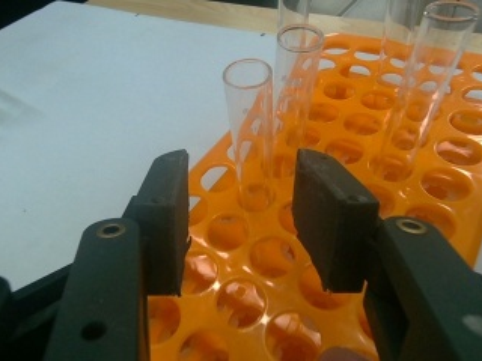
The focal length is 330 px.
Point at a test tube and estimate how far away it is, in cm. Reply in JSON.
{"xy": [449, 17], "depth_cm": 10.4}
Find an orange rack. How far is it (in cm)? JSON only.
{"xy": [255, 312], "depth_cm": 11.9}
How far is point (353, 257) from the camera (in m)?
0.080
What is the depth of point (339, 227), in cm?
7.7
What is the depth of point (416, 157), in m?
0.150
